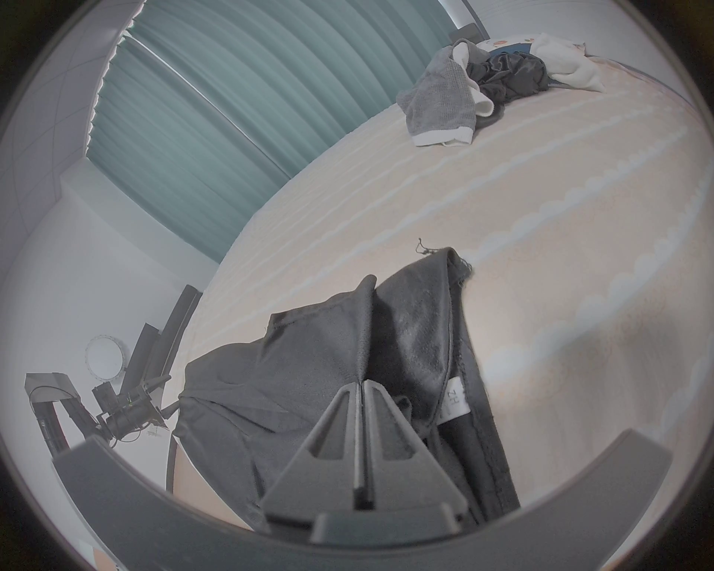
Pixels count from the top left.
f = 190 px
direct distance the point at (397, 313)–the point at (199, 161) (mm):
2184
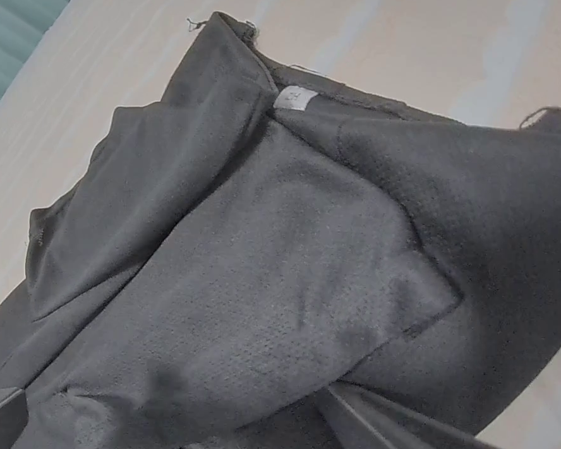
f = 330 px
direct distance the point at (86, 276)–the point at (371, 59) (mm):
178
